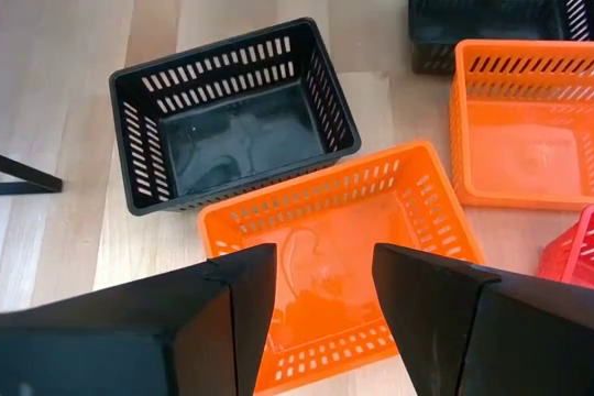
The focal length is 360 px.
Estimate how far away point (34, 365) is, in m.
0.037
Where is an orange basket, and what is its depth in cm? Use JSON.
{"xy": [334, 253], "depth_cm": 27.3}
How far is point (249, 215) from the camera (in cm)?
24.5
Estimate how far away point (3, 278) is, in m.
0.281
